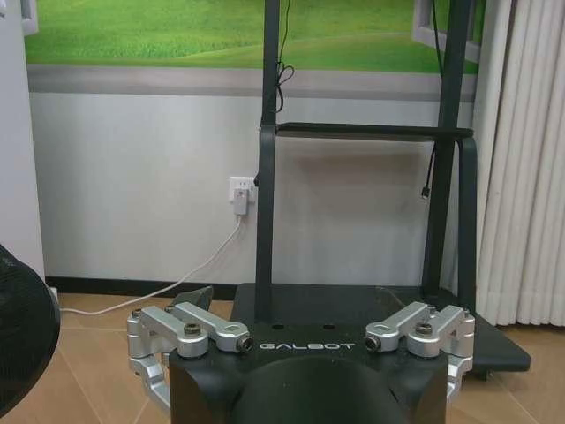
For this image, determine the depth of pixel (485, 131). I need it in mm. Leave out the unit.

973

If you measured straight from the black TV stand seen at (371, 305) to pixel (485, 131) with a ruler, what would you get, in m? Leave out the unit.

0.595

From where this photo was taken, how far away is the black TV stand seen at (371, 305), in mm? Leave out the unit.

1014

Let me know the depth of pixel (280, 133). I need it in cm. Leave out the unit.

90.9

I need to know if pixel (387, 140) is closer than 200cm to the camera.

yep

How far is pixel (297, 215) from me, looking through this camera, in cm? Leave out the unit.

116.7

